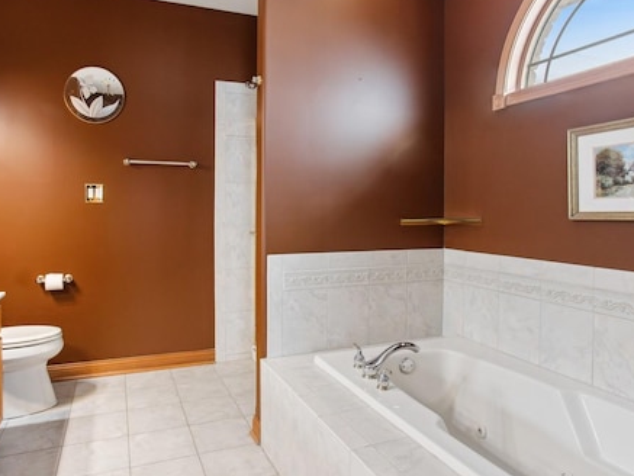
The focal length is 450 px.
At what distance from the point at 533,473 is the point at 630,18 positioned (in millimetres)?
1810

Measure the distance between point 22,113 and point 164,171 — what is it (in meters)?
0.96

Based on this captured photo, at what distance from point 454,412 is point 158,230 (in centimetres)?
227

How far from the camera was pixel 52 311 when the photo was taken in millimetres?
3047

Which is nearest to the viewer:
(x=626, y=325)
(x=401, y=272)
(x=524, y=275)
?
(x=626, y=325)

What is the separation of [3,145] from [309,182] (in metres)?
2.09

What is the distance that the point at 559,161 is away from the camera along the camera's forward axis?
2.00 metres

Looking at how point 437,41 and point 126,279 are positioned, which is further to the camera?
point 126,279

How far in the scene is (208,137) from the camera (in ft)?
11.0

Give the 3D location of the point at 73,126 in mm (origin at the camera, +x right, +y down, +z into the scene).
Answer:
(-1664, -760, 3014)

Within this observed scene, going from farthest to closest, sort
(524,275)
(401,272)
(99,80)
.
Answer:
(99,80) → (401,272) → (524,275)

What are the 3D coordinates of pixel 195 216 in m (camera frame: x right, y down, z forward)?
(-0.92, -0.16, 3.37)

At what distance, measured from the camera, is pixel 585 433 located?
5.73ft

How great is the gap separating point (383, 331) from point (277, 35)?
1.66 m

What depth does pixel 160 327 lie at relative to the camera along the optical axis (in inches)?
131

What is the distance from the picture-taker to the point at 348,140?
7.92 ft

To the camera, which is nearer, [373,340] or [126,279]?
[373,340]

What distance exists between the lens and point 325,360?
2162 mm

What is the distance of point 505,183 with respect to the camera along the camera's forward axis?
2.28 meters

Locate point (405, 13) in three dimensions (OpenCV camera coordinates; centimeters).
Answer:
(50, -127, 252)

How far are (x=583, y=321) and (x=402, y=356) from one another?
81 centimetres

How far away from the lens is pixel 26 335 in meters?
2.61

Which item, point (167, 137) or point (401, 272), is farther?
point (167, 137)
